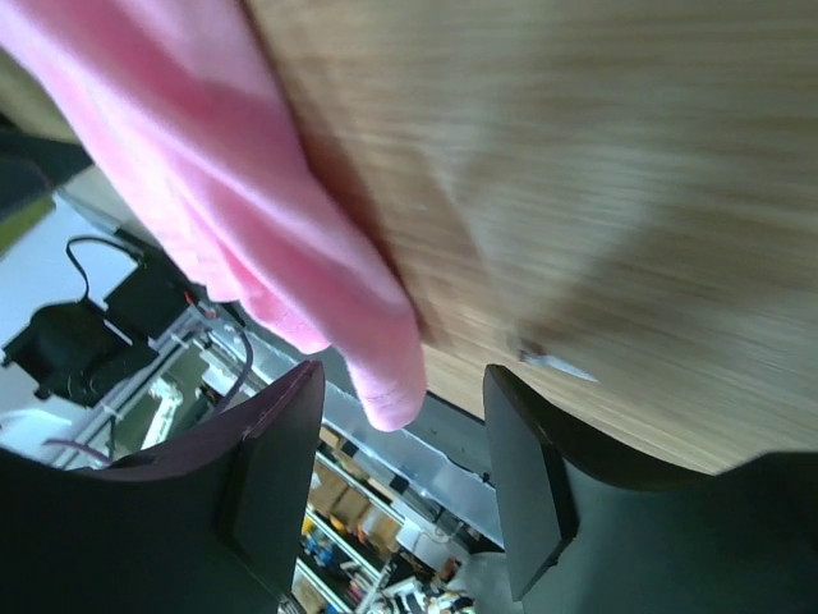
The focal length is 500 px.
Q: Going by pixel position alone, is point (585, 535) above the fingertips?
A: no
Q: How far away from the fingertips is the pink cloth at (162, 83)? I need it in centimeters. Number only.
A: 9.3
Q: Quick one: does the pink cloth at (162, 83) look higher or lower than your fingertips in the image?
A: higher
